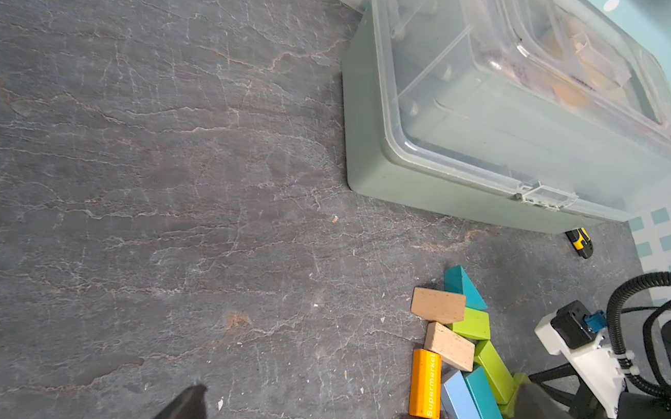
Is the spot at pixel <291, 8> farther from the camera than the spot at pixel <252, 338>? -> yes
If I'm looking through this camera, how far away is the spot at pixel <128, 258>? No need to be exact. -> about 0.28 m
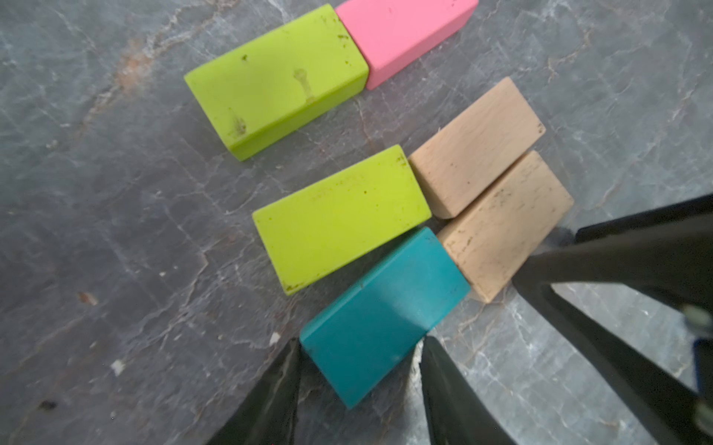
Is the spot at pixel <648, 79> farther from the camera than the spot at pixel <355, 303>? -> yes
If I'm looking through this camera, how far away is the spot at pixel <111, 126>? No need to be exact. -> about 0.09 m
